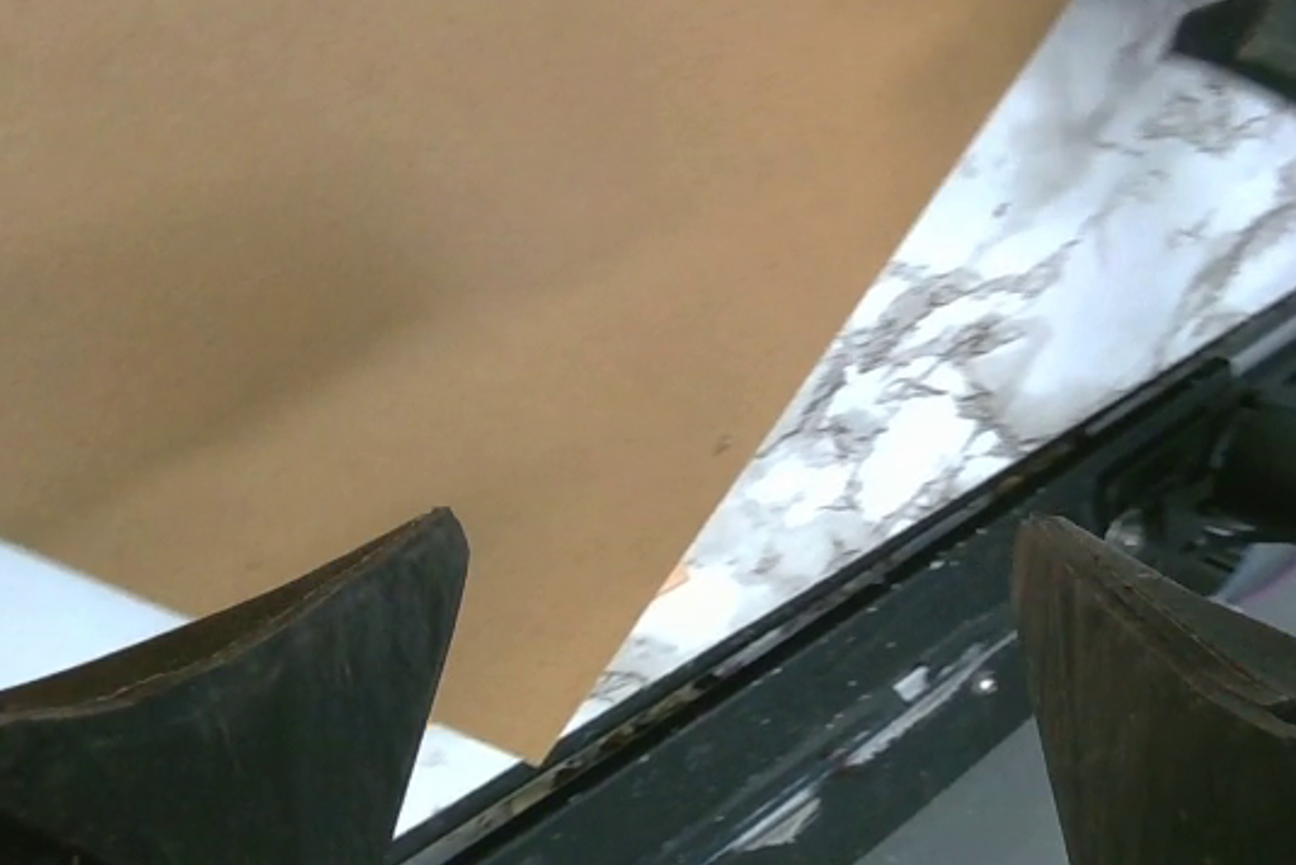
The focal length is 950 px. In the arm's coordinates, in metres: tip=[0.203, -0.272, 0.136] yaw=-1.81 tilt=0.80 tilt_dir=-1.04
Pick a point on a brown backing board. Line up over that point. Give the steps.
Brown backing board: pixel (466, 168)
Where the gripper would land: (472, 362)
Gap right in the image ≈ 0.003 m
Gap up in the image ≈ 0.048 m
Image right, in the arm's axes = (cos(yaw), sin(yaw)) = (cos(-1.81), sin(-1.81)) = (-0.237, -0.972)
Image up, in the arm's axes = (-sin(yaw), cos(yaw)) = (0.972, -0.237)
Move = gap right · image right + gap up · image up = 0.003 · (-0.237, -0.972) + 0.048 · (0.972, -0.237) = (0.046, -0.014) m
Goal = tip + move = (0.203, -0.272) + (0.046, -0.014) = (0.249, -0.286) m
Length of the move = √(0.046² + (-0.014)²) = 0.048 m
Lined up before moving (within 0.02 m)? 0.048 ≥ 0.02, so no
